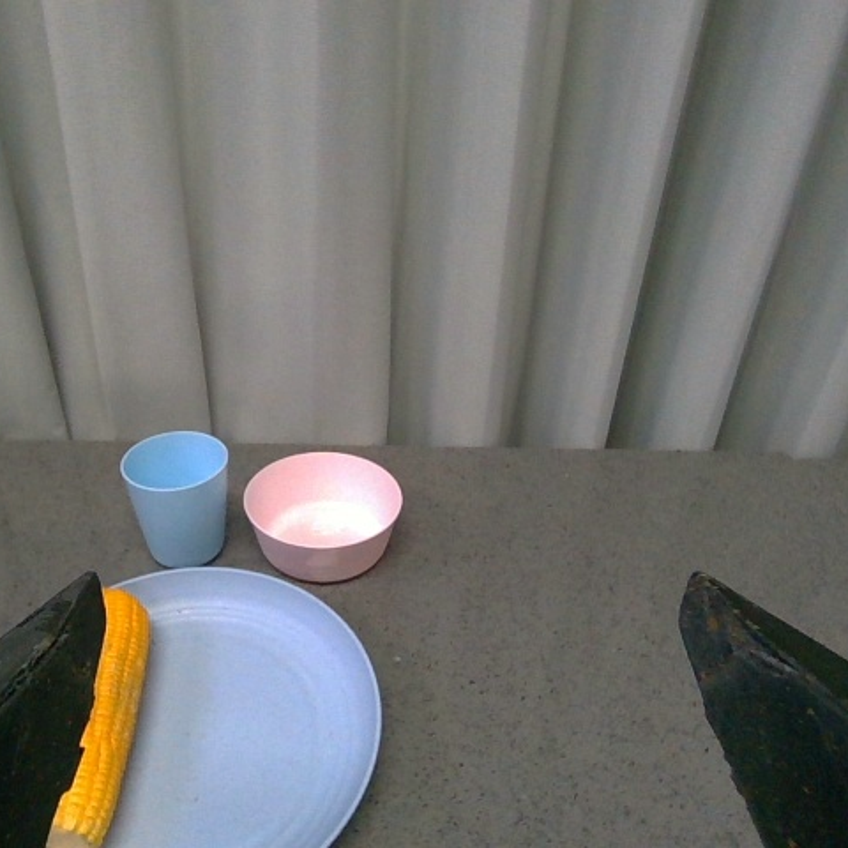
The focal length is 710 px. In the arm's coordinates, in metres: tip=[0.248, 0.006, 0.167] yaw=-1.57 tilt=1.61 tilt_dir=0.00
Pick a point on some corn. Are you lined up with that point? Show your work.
Corn: pixel (85, 808)
Where the gripper would land if lowered straight down: below the image
Error right in the image ≈ -0.127 m
Error up in the image ≈ 0.133 m
Image right, in the arm's axes = (cos(yaw), sin(yaw)) = (cos(-1.57), sin(-1.57)) = (0.001, -1.000)
Image up, in the arm's axes = (-sin(yaw), cos(yaw)) = (1.000, 0.001)
Move = error right × image right + error up × image up = -0.127 × (0.001, -1.000) + 0.133 × (1.000, 0.001) = (0.133, 0.127) m
Goal = tip + move = (0.248, 0.006) + (0.133, 0.127) = (0.381, 0.133) m
Length of the move = √(0.133² + 0.127²) = 0.184 m
Lined up (within 0.02 m)? 0.184 ≥ 0.02, so no
